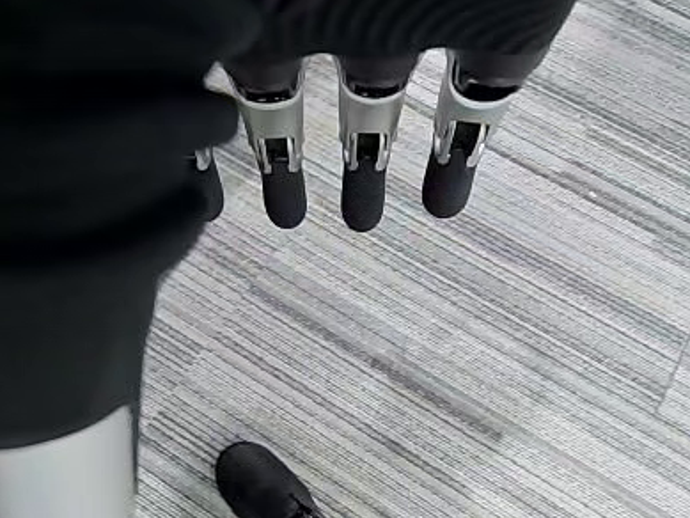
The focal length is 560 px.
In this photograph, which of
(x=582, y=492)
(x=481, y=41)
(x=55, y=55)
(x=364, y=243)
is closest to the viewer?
(x=55, y=55)

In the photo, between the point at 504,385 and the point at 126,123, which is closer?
the point at 126,123

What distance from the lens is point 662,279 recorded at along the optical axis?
64.2cm

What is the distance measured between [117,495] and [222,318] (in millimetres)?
523

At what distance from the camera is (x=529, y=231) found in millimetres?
663

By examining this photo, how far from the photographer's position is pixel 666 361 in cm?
59.7

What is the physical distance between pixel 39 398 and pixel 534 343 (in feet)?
1.938

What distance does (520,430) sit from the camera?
556 millimetres

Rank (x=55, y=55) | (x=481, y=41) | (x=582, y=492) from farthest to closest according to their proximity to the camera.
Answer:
(x=582, y=492)
(x=481, y=41)
(x=55, y=55)

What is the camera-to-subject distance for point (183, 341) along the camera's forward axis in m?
0.580

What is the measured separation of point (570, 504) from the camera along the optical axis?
52.4 centimetres

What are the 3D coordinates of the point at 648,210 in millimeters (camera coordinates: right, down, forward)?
(352, -53, 682)

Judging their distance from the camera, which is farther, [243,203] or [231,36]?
[243,203]

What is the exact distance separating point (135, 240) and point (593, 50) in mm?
843

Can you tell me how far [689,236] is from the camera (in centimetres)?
66.9

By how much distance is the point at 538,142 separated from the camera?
0.720m

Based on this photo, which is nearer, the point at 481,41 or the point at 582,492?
the point at 481,41

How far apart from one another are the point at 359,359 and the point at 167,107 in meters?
0.534

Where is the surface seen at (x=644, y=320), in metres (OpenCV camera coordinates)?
(0.326, 0.068, 0.619)

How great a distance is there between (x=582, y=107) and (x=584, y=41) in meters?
0.106

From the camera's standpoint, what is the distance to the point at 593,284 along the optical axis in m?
0.635

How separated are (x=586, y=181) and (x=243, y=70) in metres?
0.658

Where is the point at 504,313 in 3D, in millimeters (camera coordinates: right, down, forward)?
(174, 60, 615)
